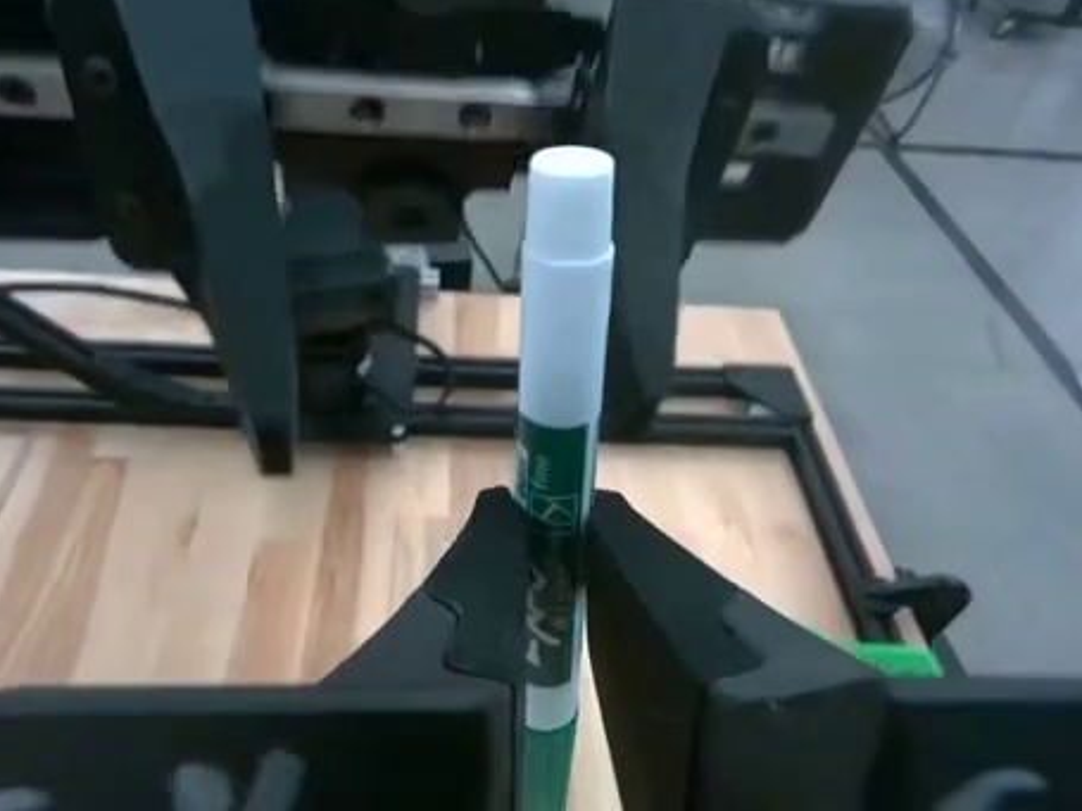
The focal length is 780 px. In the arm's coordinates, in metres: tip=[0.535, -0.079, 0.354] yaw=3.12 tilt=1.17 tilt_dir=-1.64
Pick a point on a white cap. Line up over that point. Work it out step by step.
White cap: pixel (567, 224)
Going straight down, the gripper lands at: (553, 519)
Error right in the image ≈ -0.008 m
Error up in the image ≈ -0.001 m
Image right, in the arm's axes = (cos(yaw), sin(yaw)) = (cos(3.12), sin(3.12)) = (-1.000, 0.022)
Image up, in the arm's axes = (-sin(yaw), cos(yaw)) = (-0.022, -1.000)
Move = error right * image right + error up * image up = -0.008 * (-1.000, 0.022) + (-0.001) * (-0.022, -1.000) = (0.008, 0.001) m
Target = tip + move = (0.535, -0.079) + (0.008, 0.001) = (0.543, -0.078) m
Length of the move = sqrt(0.008^2 + 0.001^2) = 0.008 m
Lined up before the move (within 0.02 m)? 0.008 < 0.02, so yes
